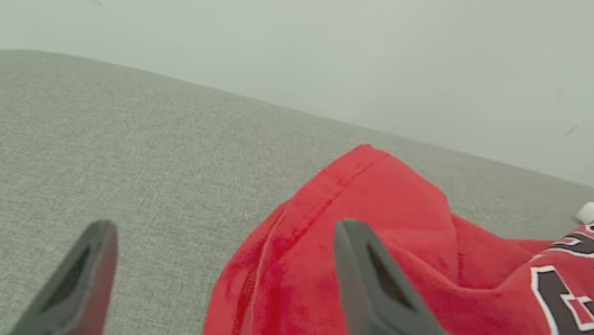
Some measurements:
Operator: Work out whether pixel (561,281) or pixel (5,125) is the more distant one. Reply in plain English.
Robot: Between pixel (561,281) and pixel (5,125), the one lying at greater depth is pixel (5,125).
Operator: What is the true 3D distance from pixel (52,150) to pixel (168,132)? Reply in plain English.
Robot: The estimated distance from pixel (168,132) to pixel (52,150) is 7.7 cm.
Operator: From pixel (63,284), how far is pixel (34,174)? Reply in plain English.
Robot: Pixel (63,284) and pixel (34,174) are 21.7 cm apart.
